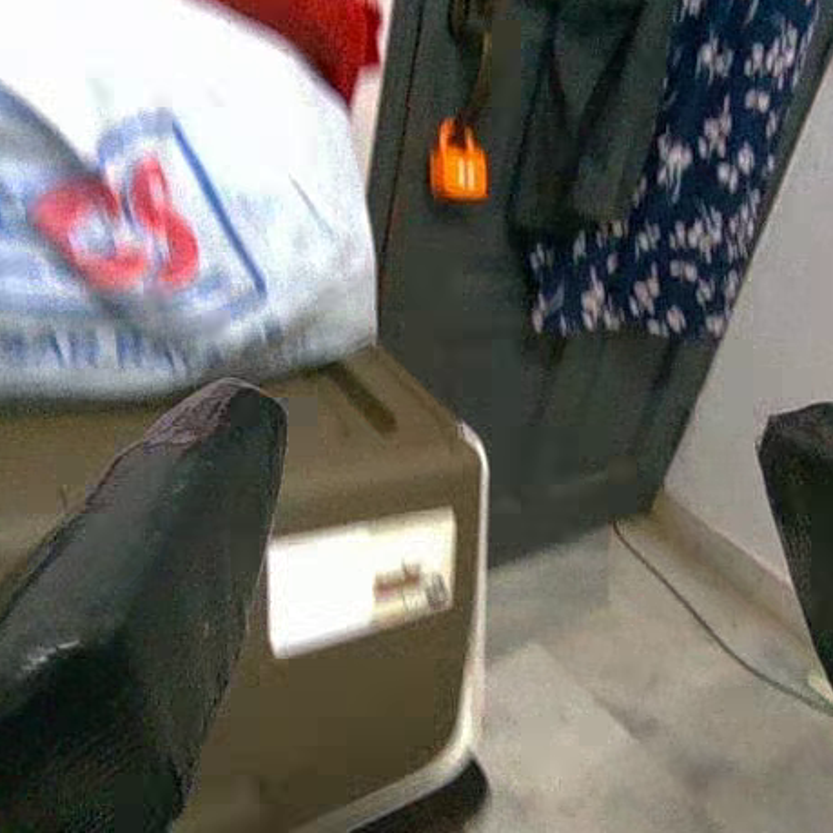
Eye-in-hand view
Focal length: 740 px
(1) The orange padlock at pixel (456,160) — how wide is it in reality?
(1) 9 cm
(2) 6 cm
Solution: 2
(2) what is distance of the dark floral cloth at pixel (663,271) to the camera
(1) 170 cm
(2) 70 cm
(3) 109 cm
(4) 264 cm
Solution: 3
(3) Can you estimate how far the orange padlock at pixel (456,160) is from the dark floral cloth at pixel (663,271)?
(1) 40 cm
(2) 84 cm
Solution: 1
